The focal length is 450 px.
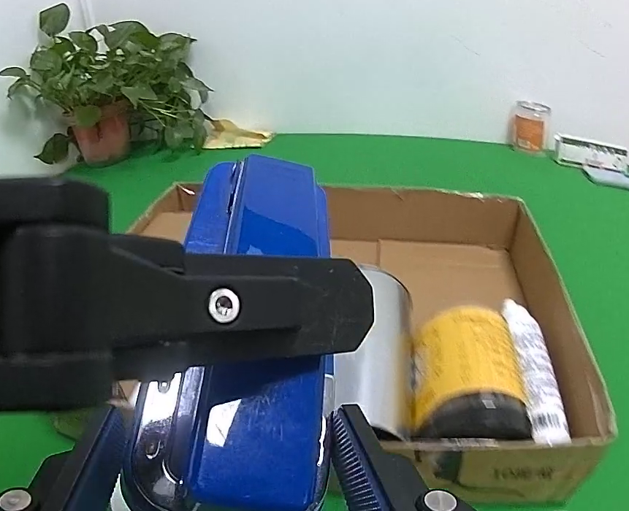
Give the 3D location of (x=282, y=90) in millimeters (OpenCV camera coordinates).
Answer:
(-63, -377, 991)

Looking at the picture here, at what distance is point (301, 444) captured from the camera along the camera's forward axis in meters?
0.103

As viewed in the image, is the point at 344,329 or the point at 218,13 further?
the point at 218,13

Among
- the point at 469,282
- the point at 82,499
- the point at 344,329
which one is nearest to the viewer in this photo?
the point at 82,499

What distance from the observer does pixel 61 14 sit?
2.696ft

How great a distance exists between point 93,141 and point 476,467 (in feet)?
3.334

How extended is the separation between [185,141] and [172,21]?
0.305m

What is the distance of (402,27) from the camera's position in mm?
835

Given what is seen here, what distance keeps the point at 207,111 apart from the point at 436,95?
1.784 feet

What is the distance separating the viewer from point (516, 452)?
0.249m

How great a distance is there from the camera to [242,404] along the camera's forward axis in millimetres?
105

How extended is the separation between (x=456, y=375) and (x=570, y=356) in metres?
0.124

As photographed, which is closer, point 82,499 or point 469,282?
point 82,499

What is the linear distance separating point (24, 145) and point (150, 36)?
0.388 metres

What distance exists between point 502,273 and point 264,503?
1.419ft

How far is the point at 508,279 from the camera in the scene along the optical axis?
457 millimetres

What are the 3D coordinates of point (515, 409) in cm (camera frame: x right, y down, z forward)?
(13.7, 9.7, 26.8)

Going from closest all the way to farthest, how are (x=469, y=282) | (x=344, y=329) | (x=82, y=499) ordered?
(x=82, y=499)
(x=344, y=329)
(x=469, y=282)

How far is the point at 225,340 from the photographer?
0.076 m

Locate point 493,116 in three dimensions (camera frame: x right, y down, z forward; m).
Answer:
(0.388, -0.295, 0.883)

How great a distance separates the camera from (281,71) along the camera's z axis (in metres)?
0.963

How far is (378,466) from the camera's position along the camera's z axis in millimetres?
92
